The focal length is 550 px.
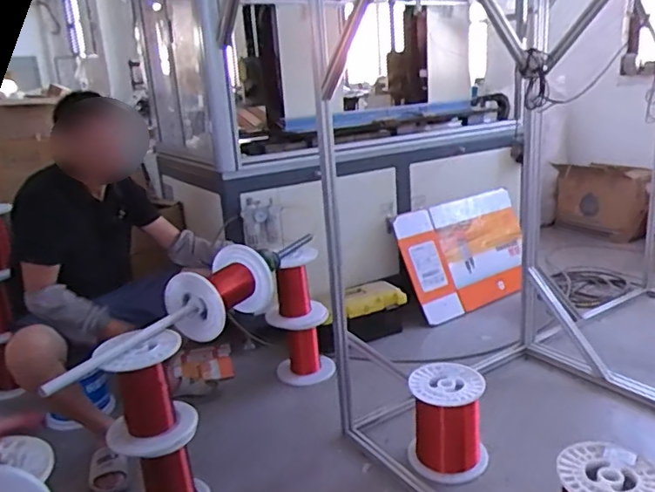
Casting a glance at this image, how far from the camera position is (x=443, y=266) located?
238.4 centimetres

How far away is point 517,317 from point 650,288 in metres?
0.69

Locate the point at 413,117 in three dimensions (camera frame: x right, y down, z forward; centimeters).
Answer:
(38.6, -57.8, 248.7)

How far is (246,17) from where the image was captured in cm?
212.6

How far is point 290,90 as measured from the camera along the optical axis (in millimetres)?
2141

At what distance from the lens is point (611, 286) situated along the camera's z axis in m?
2.48

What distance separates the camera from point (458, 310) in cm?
238.6

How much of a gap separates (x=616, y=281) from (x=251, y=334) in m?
1.63

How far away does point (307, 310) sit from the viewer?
195.0 centimetres

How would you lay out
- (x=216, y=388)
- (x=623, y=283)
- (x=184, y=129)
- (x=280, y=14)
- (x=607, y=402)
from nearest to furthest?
1. (x=607, y=402)
2. (x=216, y=388)
3. (x=280, y=14)
4. (x=623, y=283)
5. (x=184, y=129)

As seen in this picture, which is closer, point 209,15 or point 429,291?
point 209,15

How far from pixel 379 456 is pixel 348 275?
937 millimetres

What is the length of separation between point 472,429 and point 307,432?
493 mm

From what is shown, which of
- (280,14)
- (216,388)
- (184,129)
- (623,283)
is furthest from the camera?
(184,129)

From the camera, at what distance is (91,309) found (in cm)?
158.9

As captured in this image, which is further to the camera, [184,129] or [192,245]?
[184,129]

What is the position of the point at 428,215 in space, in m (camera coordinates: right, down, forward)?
(0.442, -0.132, 2.429)

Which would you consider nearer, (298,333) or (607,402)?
(607,402)

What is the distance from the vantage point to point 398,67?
2.59 meters

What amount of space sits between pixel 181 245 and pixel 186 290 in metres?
0.41

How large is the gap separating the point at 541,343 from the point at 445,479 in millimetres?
764

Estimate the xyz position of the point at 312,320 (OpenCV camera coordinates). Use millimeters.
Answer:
(-52, 255, 1896)

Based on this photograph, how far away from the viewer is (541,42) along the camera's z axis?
5.757 ft
